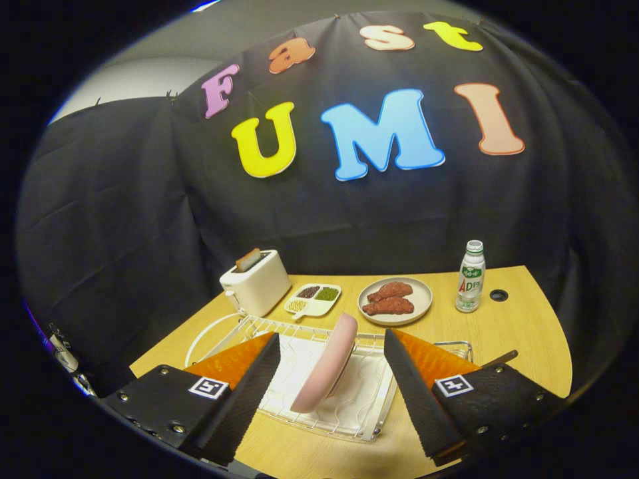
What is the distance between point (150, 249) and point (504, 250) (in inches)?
57.96

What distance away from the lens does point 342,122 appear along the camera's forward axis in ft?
2.067

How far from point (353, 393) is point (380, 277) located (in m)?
0.474

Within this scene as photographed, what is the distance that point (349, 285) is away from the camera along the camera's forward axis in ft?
2.315

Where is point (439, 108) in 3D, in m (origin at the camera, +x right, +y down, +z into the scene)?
(0.355, -0.470, 0.476)

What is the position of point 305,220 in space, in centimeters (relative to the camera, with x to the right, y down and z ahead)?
(-5.1, -8.1, 81.0)

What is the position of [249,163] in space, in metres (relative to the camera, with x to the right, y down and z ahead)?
(-0.291, -0.362, 0.824)

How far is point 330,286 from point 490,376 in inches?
26.03

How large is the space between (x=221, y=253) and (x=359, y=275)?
0.730 metres

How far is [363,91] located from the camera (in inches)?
21.81

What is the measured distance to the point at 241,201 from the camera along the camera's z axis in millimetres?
899

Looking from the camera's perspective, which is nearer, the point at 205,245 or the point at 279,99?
the point at 279,99

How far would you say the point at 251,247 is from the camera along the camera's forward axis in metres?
0.967

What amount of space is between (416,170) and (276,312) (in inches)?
26.18

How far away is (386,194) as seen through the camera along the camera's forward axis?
0.658 meters

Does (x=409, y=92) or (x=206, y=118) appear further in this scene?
(x=206, y=118)

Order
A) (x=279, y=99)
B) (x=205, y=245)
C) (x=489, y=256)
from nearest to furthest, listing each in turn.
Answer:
(x=489, y=256)
(x=279, y=99)
(x=205, y=245)

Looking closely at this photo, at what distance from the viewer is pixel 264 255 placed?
72.7 cm

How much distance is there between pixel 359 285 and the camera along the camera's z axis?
69.0cm

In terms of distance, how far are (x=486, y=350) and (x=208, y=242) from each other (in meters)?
1.265

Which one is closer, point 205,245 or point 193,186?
point 193,186

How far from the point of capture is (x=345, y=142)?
0.654 meters

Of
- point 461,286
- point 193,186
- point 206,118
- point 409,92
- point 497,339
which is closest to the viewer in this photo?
point 497,339
